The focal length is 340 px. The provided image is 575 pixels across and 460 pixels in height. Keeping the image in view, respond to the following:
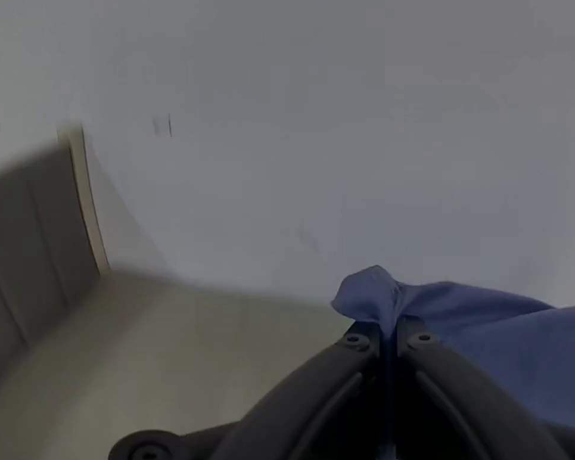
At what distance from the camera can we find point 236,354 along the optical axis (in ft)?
2.089

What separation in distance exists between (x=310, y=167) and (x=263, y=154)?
0.097m

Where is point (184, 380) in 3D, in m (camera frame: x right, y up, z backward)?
(-0.198, -0.271, -0.577)

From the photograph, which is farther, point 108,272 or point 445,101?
point 108,272

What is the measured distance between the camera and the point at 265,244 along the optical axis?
2.475ft

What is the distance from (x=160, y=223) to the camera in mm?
807

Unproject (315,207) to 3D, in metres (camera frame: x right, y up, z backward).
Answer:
(0.056, 0.045, -0.682)

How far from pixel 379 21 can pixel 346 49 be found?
76mm

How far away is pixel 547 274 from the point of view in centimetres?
62.6

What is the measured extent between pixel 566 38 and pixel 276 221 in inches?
27.16

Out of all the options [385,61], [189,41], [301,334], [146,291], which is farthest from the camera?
[146,291]

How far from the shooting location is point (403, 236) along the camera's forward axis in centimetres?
66.5

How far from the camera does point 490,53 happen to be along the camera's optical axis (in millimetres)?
455

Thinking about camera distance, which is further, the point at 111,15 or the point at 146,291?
the point at 146,291

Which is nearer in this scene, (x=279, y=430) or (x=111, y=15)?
(x=279, y=430)

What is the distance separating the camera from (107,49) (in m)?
0.637

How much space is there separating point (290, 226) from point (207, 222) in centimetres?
19.5

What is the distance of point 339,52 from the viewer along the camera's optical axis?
1.735ft

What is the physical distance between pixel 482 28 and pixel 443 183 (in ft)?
0.998

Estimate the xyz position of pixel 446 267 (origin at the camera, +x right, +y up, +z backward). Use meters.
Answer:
(0.338, -0.089, -0.676)

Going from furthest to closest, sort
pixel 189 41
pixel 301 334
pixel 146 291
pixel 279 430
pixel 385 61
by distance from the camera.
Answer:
pixel 146 291, pixel 301 334, pixel 189 41, pixel 385 61, pixel 279 430

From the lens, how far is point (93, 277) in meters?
0.823

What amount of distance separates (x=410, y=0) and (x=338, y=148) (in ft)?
0.981
